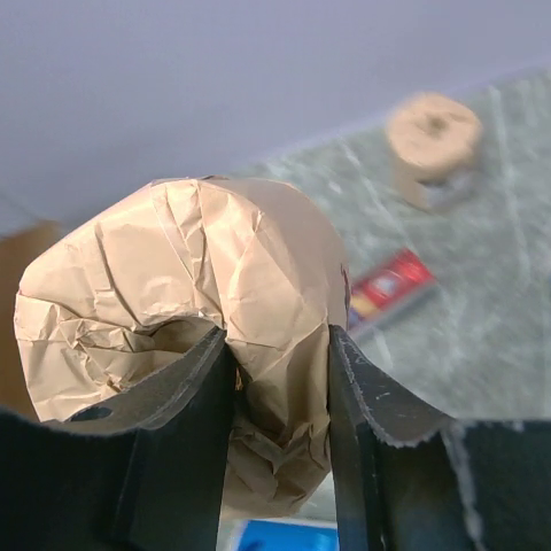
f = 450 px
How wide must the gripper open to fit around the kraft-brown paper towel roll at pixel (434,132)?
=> 4.1 inches
